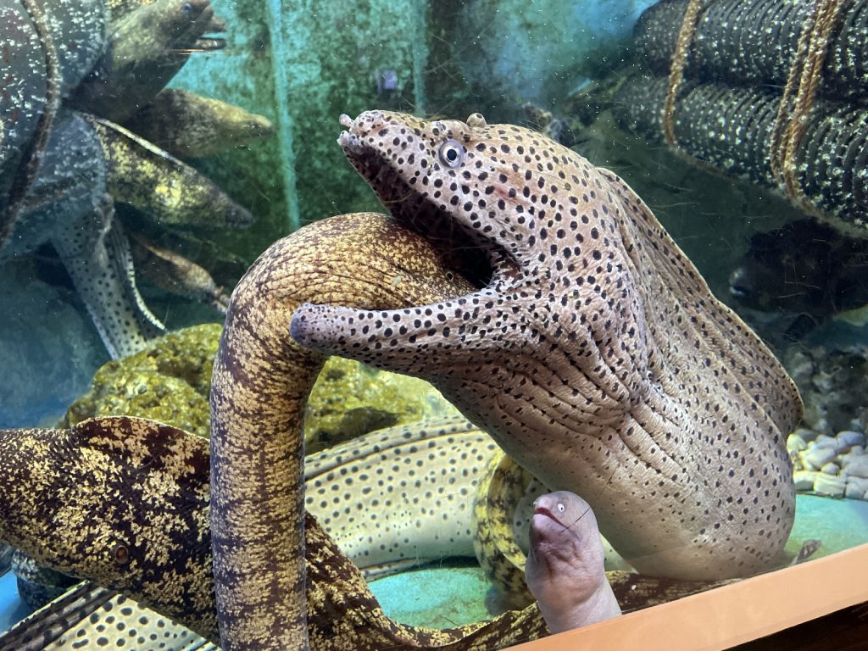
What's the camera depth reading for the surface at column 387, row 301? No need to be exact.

684 millimeters

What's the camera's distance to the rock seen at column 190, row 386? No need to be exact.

949 millimeters

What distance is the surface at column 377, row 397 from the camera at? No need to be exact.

1026 millimeters

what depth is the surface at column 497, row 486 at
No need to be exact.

1023 millimeters

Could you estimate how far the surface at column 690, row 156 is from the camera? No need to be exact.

919 millimeters

